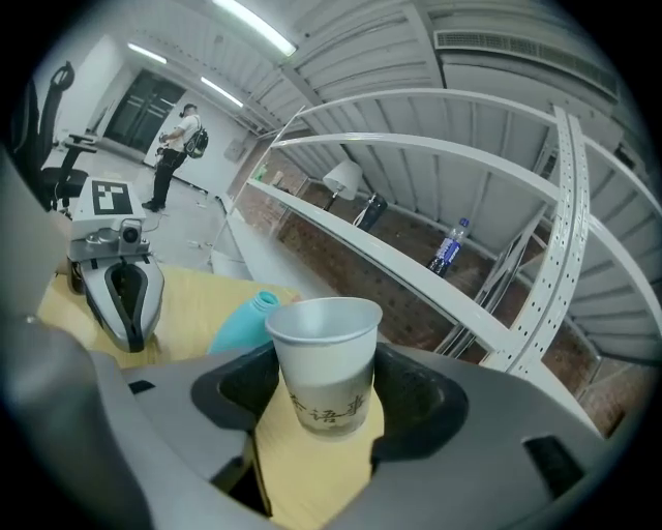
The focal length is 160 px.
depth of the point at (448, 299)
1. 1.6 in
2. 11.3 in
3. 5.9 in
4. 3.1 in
2. 11.3 in
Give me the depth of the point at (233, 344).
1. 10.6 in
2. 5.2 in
2. 5.2 in
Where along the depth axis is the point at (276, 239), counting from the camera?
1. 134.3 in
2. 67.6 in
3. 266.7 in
2. 67.6 in
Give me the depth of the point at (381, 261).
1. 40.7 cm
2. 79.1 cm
1. 40.7 cm
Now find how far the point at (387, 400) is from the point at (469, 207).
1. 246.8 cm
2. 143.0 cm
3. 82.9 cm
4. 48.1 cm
3. 82.9 cm
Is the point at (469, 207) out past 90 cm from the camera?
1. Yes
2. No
2. No
